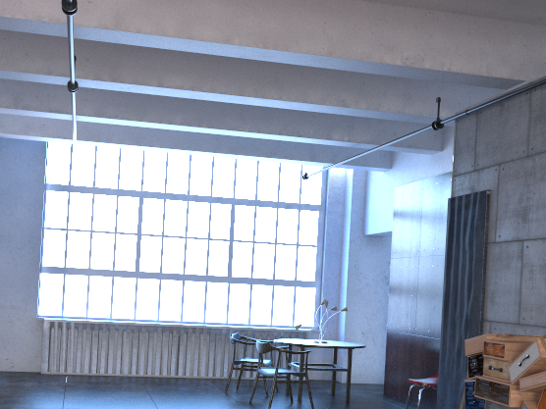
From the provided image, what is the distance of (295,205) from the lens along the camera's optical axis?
14.9 metres

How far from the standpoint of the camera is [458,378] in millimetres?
7998

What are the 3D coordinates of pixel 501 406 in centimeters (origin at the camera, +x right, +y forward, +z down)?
(156, 580, 138)

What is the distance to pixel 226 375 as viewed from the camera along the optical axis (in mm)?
14072

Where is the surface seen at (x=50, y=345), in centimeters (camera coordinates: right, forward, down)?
(-348, 1356, 221)

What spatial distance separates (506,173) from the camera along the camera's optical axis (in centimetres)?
755

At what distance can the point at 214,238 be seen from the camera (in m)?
14.6

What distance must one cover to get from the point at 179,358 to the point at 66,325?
6.07 feet

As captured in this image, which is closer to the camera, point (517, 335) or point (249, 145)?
point (517, 335)

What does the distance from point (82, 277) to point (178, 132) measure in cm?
303

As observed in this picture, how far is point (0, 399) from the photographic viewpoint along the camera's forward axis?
1044cm

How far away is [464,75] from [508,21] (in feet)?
2.04

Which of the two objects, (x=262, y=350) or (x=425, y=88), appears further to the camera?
(x=262, y=350)

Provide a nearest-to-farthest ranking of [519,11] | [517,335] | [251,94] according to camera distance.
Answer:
1. [517,335]
2. [519,11]
3. [251,94]

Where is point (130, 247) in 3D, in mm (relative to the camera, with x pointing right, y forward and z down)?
(-2331, 14262, 711)

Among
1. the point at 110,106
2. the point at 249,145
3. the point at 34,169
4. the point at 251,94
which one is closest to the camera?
the point at 251,94

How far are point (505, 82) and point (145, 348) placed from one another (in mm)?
8045

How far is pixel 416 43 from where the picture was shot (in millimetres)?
7518

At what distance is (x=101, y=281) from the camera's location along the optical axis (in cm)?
1412

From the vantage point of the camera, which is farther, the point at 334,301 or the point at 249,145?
the point at 334,301

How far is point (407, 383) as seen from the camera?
12038 mm

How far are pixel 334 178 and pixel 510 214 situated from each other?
766 centimetres

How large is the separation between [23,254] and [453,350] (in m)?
7.98
